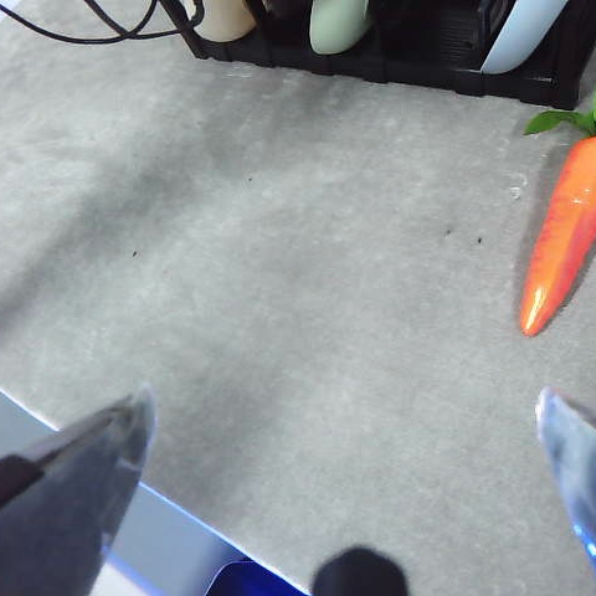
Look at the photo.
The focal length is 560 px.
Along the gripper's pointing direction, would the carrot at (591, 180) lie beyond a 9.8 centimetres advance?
yes
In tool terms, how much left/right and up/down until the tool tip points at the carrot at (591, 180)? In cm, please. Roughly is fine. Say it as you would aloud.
right by fifteen centimetres, up by one centimetre
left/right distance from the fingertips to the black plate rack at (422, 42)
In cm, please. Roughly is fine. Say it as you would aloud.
right by six centimetres
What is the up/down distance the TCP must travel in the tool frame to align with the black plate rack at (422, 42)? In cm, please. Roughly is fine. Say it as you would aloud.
up by ten centimetres
